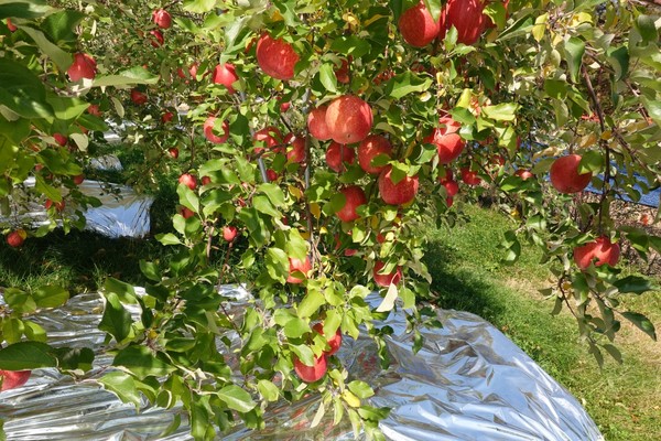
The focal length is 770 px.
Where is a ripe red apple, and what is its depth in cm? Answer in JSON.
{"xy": [348, 119], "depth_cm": 125.5}
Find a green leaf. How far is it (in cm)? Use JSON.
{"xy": [142, 362], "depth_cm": 105.0}
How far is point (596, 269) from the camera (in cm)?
141.4
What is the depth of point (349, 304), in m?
1.397
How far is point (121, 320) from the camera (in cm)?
107.8
